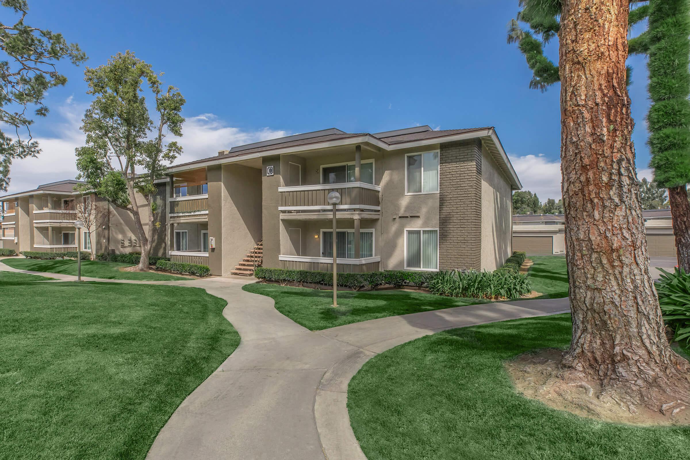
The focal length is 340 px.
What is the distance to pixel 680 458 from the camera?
269 centimetres

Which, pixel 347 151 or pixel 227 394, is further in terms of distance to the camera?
pixel 347 151

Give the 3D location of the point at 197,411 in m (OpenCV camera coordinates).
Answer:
(-1.79, 2.20, 4.15)

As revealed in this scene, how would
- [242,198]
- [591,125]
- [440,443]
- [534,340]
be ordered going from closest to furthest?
[440,443] < [591,125] < [534,340] < [242,198]

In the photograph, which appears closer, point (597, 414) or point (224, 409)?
point (597, 414)

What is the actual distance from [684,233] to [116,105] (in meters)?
22.5

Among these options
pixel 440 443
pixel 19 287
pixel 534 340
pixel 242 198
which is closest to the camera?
pixel 440 443

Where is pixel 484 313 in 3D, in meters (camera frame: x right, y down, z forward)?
(3.70, 2.20, 9.03)

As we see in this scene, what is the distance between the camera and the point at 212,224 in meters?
17.5

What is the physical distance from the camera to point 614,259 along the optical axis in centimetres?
373

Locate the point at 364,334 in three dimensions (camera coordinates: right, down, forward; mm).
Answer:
(412, 2224, 7254)

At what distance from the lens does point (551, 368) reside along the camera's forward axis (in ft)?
14.2

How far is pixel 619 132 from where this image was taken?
12.6 ft

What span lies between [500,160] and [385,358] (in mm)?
13768

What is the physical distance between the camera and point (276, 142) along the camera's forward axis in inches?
808

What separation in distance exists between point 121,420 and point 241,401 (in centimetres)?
131

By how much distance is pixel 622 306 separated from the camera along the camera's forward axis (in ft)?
12.1

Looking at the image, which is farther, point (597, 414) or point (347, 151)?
point (347, 151)

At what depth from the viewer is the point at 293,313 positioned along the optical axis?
9.20 meters

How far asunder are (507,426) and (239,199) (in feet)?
55.1

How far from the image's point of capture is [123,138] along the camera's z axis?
18.2m

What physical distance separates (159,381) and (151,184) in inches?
670

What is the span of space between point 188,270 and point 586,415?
18025 mm
